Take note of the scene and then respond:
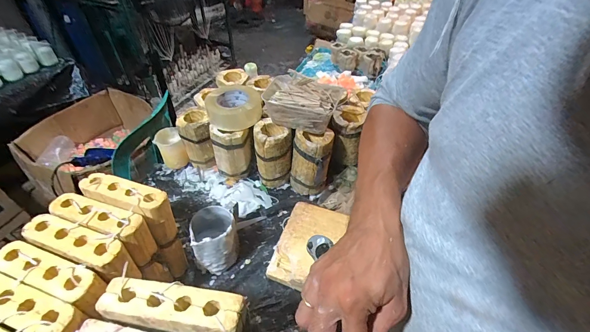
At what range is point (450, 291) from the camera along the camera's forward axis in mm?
247

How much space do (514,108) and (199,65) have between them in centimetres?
253.5

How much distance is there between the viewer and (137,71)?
186.8 centimetres

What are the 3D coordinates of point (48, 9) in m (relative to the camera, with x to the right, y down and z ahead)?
(-1.229, -0.781, 1.489)

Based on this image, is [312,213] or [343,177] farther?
[343,177]

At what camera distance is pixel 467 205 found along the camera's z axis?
0.240 metres

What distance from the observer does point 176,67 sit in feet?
7.251

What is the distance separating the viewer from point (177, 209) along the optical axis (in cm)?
71.4

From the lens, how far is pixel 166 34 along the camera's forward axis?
1979 millimetres

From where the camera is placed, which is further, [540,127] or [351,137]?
[351,137]

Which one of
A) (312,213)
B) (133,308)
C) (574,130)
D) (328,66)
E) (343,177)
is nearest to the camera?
(574,130)

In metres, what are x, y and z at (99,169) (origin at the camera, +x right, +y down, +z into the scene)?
(-0.636, 0.012, 0.974)

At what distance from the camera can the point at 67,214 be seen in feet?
1.547

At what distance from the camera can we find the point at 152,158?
3.599 feet

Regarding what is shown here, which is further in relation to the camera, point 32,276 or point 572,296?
point 32,276

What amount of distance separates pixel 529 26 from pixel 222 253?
0.544m

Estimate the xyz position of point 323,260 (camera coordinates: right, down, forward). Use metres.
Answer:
(0.030, 0.099, 0.312)

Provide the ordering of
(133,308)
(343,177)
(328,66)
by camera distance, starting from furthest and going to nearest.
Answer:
(328,66) → (343,177) → (133,308)

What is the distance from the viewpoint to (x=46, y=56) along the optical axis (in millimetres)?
1224

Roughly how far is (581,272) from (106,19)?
74.40 inches

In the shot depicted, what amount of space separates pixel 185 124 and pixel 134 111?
2.775ft

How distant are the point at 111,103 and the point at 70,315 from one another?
1.165 meters

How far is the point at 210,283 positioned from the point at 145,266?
0.148 metres
